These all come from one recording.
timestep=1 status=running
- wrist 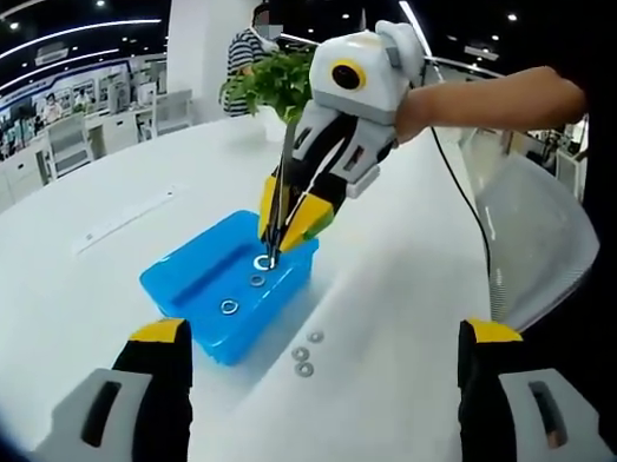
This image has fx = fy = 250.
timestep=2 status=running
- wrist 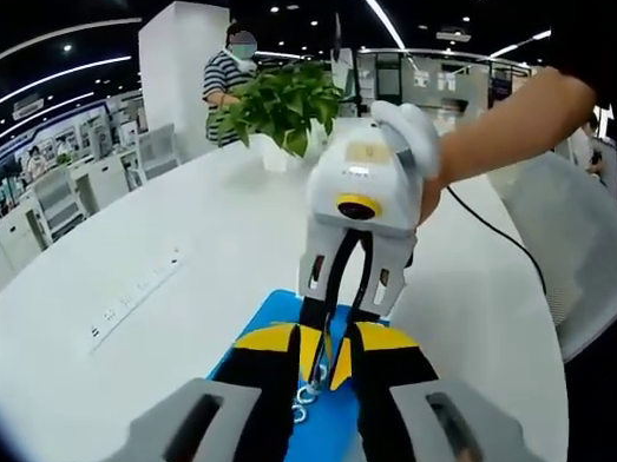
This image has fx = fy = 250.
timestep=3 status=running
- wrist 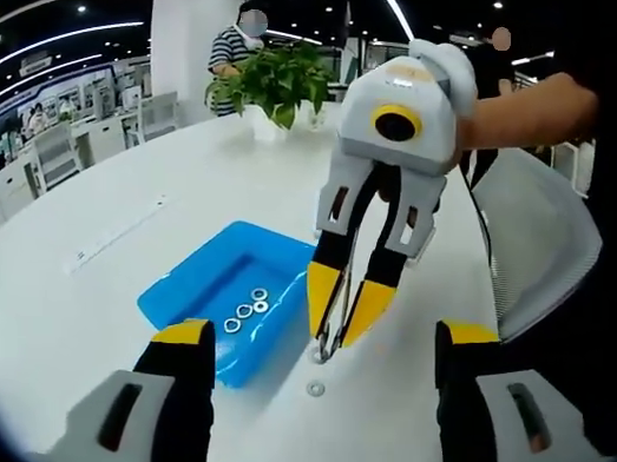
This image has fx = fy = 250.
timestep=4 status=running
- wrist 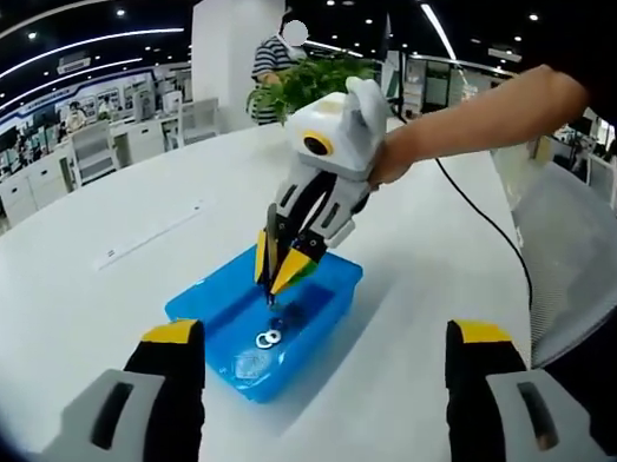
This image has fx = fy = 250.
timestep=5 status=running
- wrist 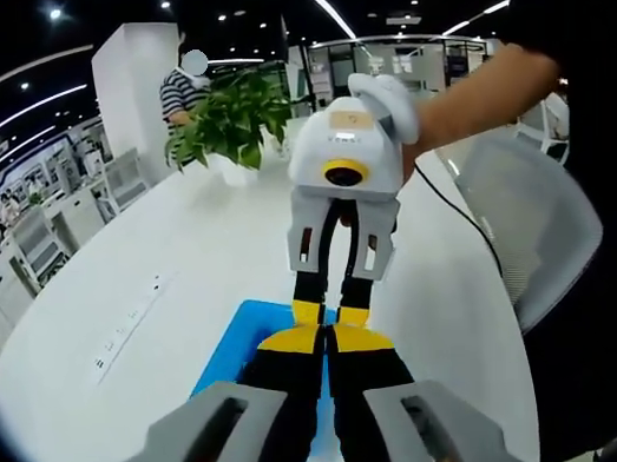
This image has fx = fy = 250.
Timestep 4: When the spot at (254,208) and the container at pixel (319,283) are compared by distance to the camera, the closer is the container at pixel (319,283).
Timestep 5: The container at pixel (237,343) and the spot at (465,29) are 672 centimeters apart.
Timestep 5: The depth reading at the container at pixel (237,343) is 27 centimeters.
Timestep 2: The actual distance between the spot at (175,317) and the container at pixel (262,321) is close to 15 centimeters.
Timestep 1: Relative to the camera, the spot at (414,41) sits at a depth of 13 centimeters.
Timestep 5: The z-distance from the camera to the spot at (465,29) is 341 centimeters.
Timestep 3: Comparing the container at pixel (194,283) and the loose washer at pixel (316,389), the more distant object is the container.
